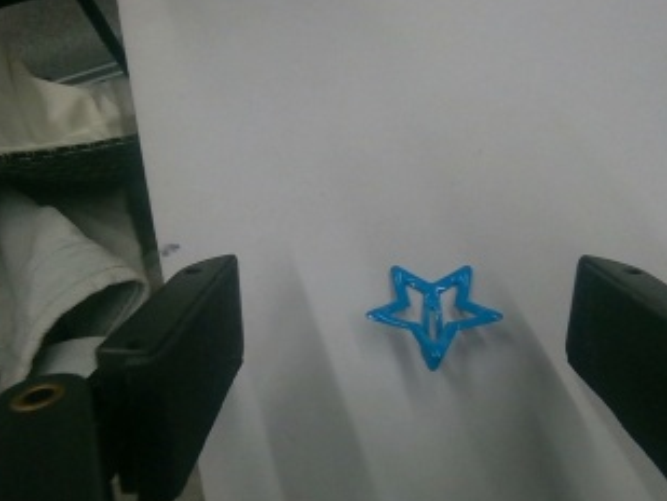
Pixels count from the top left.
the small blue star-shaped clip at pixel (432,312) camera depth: 0.115 m
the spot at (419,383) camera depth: 0.110 m
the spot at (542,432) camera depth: 0.101 m
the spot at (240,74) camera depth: 0.166 m
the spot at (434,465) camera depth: 0.102 m
